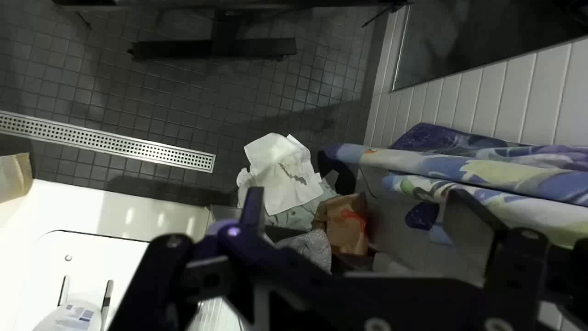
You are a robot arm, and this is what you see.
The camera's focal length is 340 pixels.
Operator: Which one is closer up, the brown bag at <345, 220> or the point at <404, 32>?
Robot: The brown bag at <345, 220>.
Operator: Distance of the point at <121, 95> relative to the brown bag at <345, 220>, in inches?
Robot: Around 34.2 inches.
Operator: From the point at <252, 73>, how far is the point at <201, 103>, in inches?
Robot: Around 8.9 inches.
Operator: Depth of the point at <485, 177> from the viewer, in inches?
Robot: Around 24.7 inches.
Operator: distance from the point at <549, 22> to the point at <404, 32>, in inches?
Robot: Around 23.8 inches.
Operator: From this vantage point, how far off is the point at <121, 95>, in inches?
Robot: Around 44.7 inches.
